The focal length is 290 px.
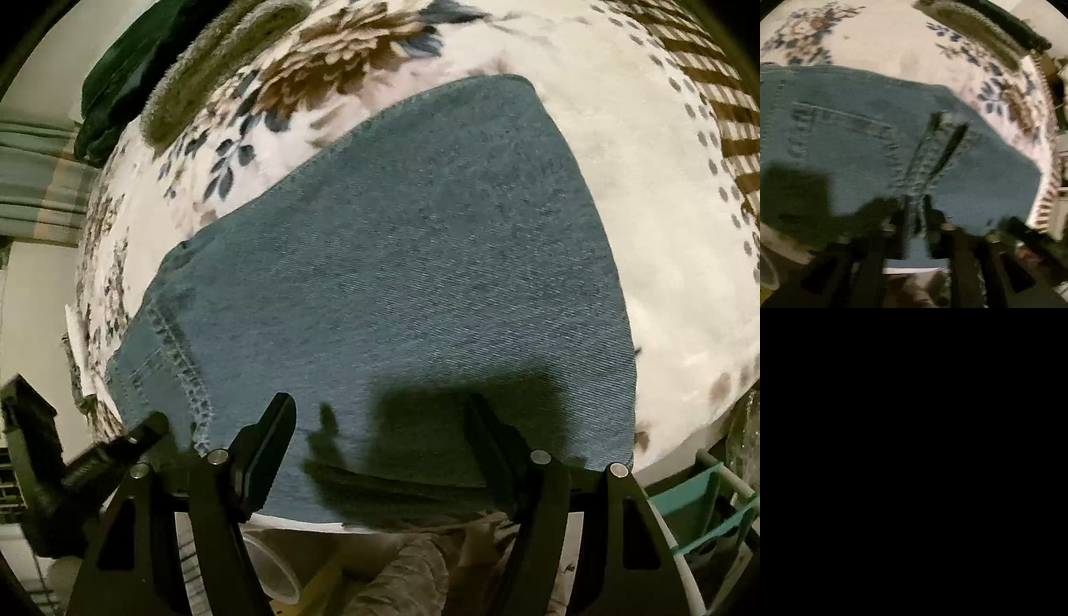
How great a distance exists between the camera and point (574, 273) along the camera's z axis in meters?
0.098

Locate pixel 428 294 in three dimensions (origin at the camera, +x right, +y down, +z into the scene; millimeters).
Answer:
(22, -11, 127)

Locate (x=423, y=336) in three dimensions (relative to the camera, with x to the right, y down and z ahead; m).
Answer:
(0.020, 0.007, 0.129)

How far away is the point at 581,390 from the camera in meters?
0.098

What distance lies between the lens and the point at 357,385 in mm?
144

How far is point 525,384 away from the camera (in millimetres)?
109

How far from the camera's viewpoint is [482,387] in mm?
118

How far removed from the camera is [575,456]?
0.098 m

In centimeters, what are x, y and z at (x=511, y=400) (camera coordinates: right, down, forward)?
(5.7, 3.4, 11.2)

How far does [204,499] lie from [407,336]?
0.104 metres

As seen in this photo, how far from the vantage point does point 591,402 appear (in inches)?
3.77

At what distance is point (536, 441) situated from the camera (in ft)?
0.347

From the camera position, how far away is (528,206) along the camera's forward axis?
0.335ft

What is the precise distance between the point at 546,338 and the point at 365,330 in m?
0.083

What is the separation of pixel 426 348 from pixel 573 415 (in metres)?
0.074

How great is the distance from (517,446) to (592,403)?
5.1 centimetres
